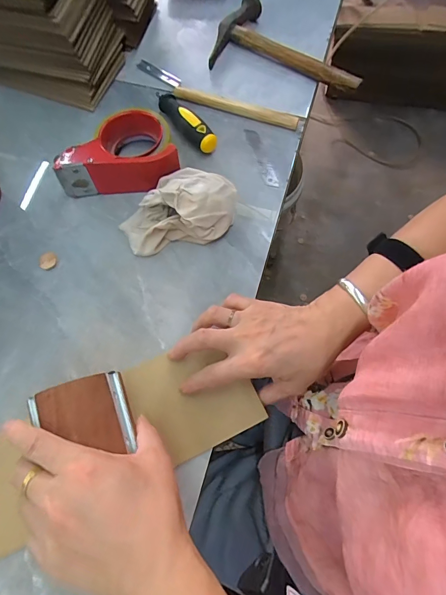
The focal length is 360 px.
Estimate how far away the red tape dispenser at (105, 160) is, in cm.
46.1
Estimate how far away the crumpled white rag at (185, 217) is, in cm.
43.7
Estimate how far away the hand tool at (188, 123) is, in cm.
49.4
